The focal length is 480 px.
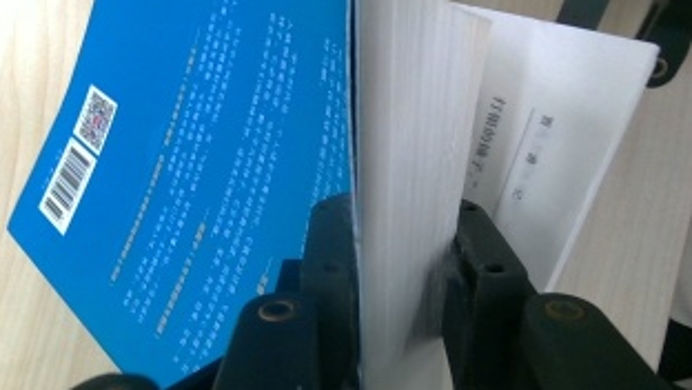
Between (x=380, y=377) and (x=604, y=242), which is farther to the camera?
(x=604, y=242)

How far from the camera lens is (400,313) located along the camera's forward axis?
0.09 m

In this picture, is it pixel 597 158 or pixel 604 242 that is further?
pixel 604 242

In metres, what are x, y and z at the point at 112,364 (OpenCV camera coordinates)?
(-0.129, 0.094, 0.263)

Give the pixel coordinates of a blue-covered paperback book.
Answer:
(200, 160)

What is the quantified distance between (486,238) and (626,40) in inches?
2.78

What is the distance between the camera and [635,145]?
0.762ft

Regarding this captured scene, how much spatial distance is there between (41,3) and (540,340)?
326 millimetres

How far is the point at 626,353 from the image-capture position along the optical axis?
0.06 m

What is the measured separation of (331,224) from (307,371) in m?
0.04

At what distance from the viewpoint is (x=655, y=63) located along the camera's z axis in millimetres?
122

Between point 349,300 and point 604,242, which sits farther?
point 604,242

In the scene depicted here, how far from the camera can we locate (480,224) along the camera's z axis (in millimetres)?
99

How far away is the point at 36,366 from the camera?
10.67 inches

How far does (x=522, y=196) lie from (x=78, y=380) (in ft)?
0.86

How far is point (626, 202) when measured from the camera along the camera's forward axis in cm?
23.1

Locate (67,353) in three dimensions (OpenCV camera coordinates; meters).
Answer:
(-0.157, 0.089, 0.268)

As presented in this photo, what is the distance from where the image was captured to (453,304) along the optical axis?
0.09m
